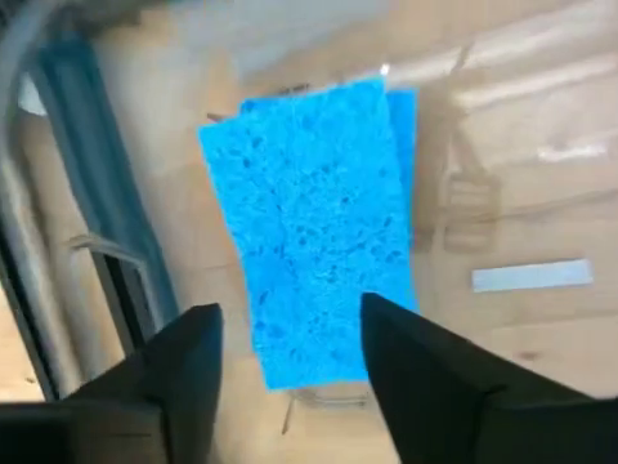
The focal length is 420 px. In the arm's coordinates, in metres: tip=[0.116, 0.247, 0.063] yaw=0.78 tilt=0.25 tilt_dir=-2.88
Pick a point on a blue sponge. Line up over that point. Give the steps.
Blue sponge: pixel (316, 226)
Spot straight below the gripper: (301, 266)
Offset right in the picture ≈ 0.005 m
Offset up in the picture ≈ 0.015 m
Picture right, in the arm's axes = (cos(yaw), sin(yaw)) = (cos(0.78), sin(0.78)) = (0.711, 0.703)
Picture up, in the arm's axes = (-sin(yaw), cos(yaw)) = (-0.703, 0.711)
Move = offset right × picture right + offset up × picture up = 0.005 × (0.711, 0.703) + 0.015 × (-0.703, 0.711) = (-0.007, 0.014) m
New position = tip + move = (0.116, 0.247) + (-0.007, 0.014) = (0.109, 0.261) m
Length of the move = √((-0.007)² + 0.014²) = 0.016 m
Lined up already (within 0.02 m)? 0.016 < 0.02, so yes
